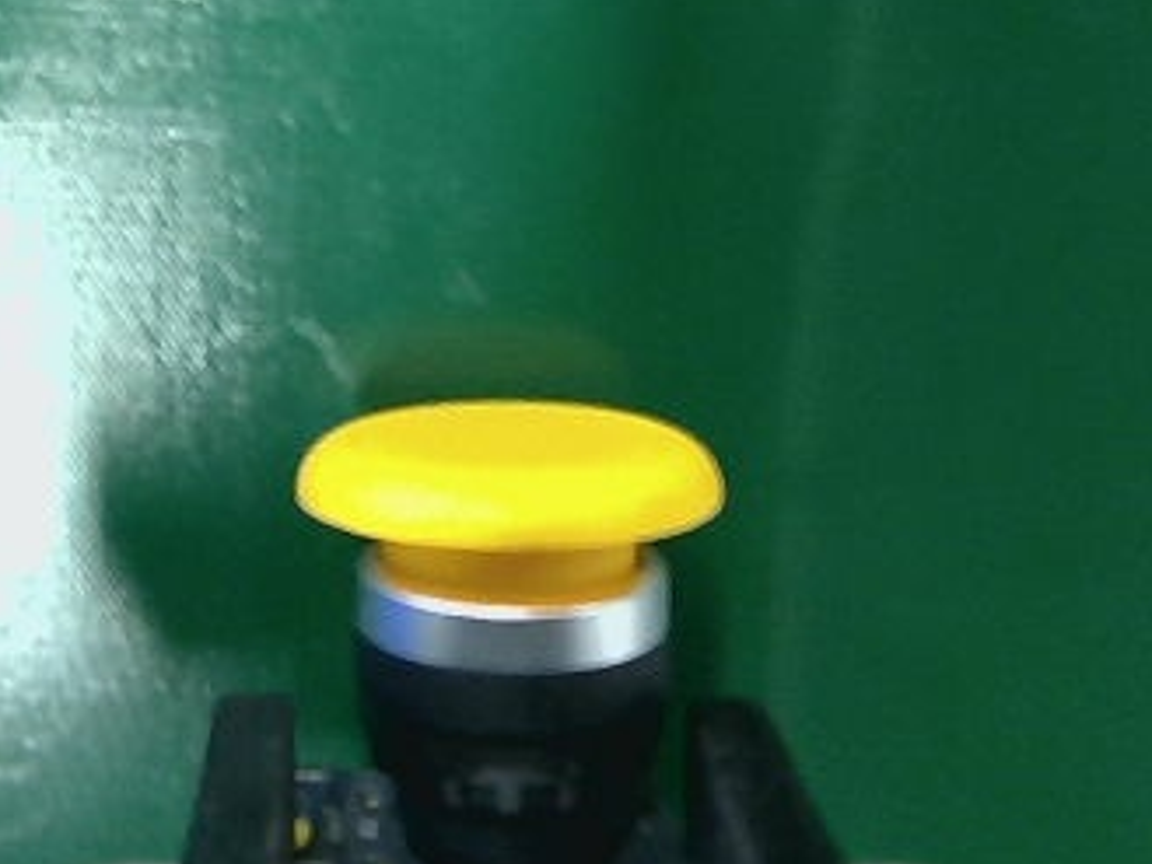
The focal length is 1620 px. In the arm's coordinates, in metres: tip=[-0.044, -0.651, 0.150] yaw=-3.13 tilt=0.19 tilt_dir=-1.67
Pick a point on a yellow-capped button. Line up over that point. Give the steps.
Yellow-capped button: pixel (512, 501)
Going straight down, the gripper lands at: (513, 791)
Gap right in the picture ≈ 0.000 m
Gap up in the picture ≈ 0.029 m
Picture right, in the arm's axes = (cos(yaw), sin(yaw)) = (cos(-3.13), sin(-3.13)) = (-1.000, -0.012)
Picture up, in the arm's axes = (-sin(yaw), cos(yaw)) = (0.012, -1.000)
Move = gap right × picture right + gap up × picture up = 0.000 × (-1.000, -0.012) + 0.029 × (0.012, -1.000) = (0.000, -0.029) m
Target = tip + move = (-0.044, -0.651) + (0.000, -0.029) = (-0.044, -0.680) m
Length of the move = √(0.000² + (-0.029)²) = 0.029 m
Already lined up (within 0.02 m)? 0.029 ≥ 0.02, so no
